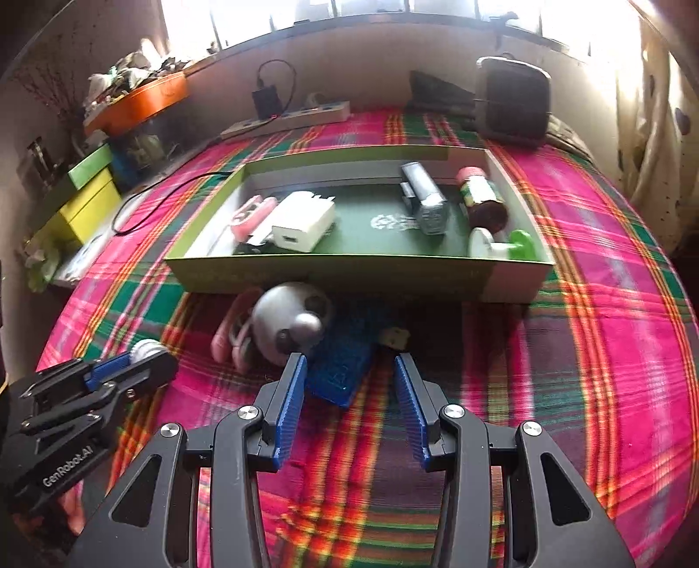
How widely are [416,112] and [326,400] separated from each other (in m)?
0.497

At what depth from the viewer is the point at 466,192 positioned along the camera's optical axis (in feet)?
0.555

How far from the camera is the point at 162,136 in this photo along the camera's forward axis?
42.2 cm

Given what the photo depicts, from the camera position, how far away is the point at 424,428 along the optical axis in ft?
0.234

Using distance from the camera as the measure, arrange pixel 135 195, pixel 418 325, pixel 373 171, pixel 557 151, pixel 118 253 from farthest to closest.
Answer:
1. pixel 135 195
2. pixel 557 151
3. pixel 118 253
4. pixel 373 171
5. pixel 418 325

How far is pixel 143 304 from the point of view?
0.184 m

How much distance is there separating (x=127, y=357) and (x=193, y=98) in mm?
661

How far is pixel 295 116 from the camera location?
398mm

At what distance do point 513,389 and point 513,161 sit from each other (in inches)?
11.18

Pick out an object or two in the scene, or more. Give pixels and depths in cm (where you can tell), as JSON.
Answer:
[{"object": "pink clip", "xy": [230, 337], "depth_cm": 13.7}, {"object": "dark heater", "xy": [513, 103], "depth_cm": 24.1}, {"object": "grey panda-like toy", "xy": [291, 321], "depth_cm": 12.6}, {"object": "orange tray", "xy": [140, 103]}]

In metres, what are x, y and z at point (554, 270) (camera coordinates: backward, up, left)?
(-0.149, 0.016, -0.146)

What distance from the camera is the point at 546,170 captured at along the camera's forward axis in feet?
0.796

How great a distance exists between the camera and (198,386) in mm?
133

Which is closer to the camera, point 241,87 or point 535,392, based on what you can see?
point 535,392

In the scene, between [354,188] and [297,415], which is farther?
[354,188]

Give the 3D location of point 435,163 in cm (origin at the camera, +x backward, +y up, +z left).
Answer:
(-21.4, 11.8, -8.0)

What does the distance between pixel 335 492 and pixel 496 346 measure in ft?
0.352

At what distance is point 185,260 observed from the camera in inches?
5.82
